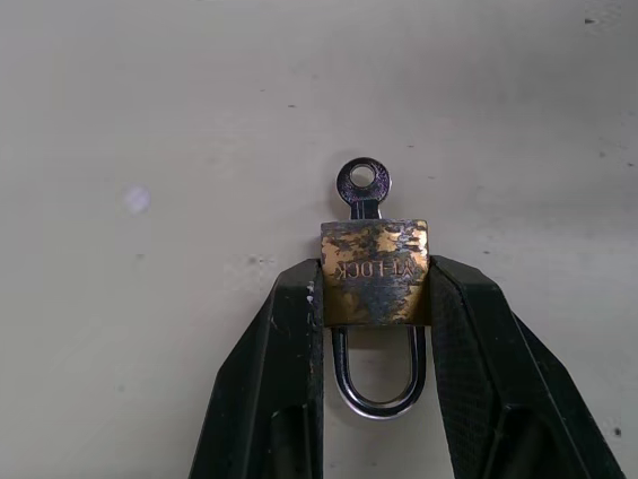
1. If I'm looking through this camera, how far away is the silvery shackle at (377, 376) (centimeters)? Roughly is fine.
10 centimeters.
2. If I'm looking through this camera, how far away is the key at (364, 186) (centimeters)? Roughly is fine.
11 centimeters.
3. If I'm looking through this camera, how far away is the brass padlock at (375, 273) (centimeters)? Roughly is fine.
10 centimeters.
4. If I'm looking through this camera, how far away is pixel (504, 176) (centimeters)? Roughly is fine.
11 centimeters.
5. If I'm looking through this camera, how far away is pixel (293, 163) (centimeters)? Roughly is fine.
11 centimeters.
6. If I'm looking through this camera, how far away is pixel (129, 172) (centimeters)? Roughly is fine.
12 centimeters.
